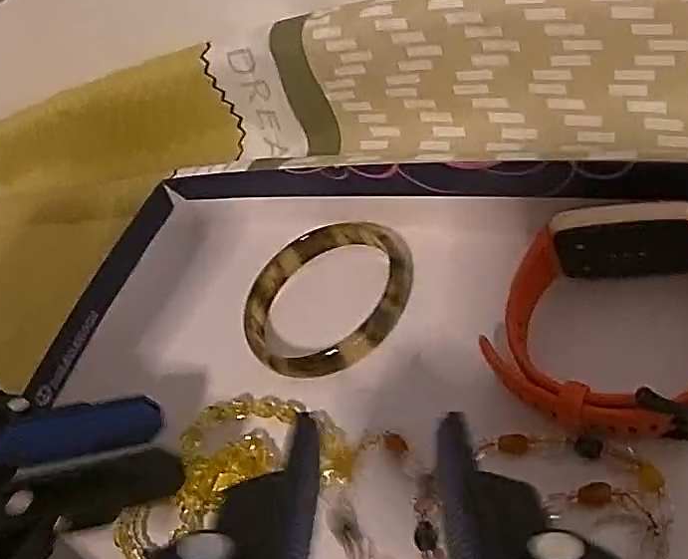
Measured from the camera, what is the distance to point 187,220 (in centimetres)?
27.8

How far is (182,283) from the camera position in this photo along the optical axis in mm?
265

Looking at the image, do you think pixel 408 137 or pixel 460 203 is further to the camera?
pixel 408 137

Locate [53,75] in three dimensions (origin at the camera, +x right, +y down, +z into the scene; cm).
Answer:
(-23.8, -16.5, 43.9)

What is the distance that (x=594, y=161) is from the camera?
0.526 ft

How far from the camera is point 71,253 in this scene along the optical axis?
13.97 inches

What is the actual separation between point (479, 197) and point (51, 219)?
0.334 meters

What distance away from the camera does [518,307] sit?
0.531 ft

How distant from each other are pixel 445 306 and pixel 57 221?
317mm

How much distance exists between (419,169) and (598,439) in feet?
0.337

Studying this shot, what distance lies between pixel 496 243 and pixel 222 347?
0.109m

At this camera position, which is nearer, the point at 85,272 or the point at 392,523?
the point at 392,523

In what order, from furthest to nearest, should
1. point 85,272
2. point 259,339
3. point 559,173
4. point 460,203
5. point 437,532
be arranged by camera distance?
point 85,272 → point 259,339 → point 460,203 → point 559,173 → point 437,532

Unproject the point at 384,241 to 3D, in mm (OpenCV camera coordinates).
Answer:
(14, -13, 213)

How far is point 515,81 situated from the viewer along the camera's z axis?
0.799 ft

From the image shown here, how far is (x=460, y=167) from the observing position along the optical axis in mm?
187

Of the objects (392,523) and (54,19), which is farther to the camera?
(54,19)

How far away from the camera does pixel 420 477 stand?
0.525 feet

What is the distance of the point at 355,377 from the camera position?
192 millimetres

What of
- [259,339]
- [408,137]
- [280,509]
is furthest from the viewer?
[408,137]

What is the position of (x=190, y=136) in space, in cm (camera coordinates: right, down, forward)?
(-9.7, -9.0, 37.1)

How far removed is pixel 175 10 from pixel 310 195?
0.589 feet

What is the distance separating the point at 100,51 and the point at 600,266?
0.371 m
